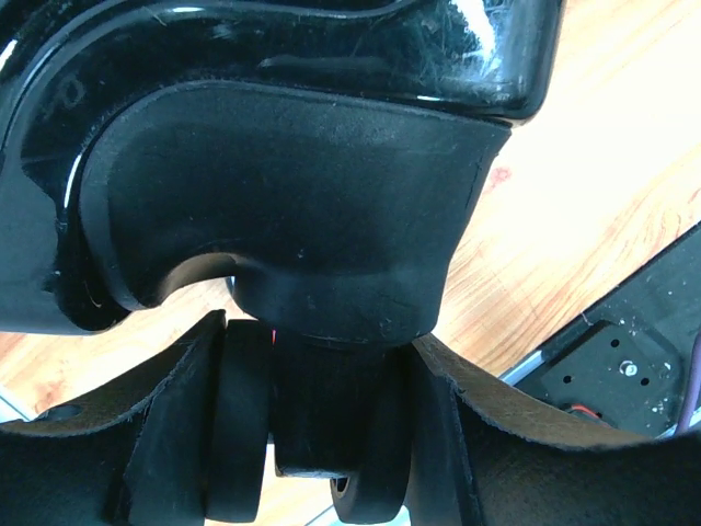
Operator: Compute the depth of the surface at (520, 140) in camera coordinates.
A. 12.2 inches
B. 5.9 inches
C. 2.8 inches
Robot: A.
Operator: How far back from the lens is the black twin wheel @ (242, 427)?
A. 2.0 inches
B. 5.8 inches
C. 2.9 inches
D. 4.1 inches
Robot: D.
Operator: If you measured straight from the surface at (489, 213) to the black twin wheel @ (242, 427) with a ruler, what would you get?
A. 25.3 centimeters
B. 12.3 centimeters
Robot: A.
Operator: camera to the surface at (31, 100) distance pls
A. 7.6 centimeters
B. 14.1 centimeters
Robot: A.
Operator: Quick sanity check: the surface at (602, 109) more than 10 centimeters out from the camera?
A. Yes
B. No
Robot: A.
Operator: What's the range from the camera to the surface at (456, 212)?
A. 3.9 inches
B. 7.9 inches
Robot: A.
